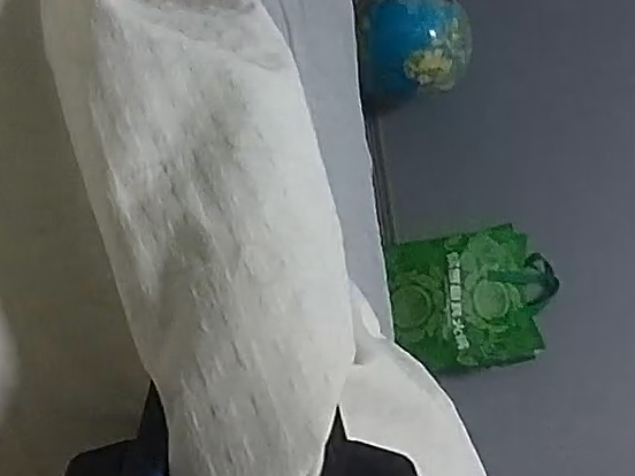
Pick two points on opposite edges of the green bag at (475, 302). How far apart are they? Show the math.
Physical span ~ 30.0 cm
Opposite edges: (464, 232), (486, 367)
Span in the image = sqrt((486 - 464)**2 + (367 - 232)**2) = 137 px
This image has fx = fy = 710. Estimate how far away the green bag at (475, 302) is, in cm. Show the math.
Distance from the camera = focal length * physical span / span in the image = 710 * 30.0 / 137 = 155.5 cm
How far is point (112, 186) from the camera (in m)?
0.109
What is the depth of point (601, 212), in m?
1.489
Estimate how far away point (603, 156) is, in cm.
151.6
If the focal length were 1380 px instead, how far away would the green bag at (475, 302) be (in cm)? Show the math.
Distance from the camera = focal length * physical span / span in the image = 1380 * 30.0 / 137 = 302.2 cm
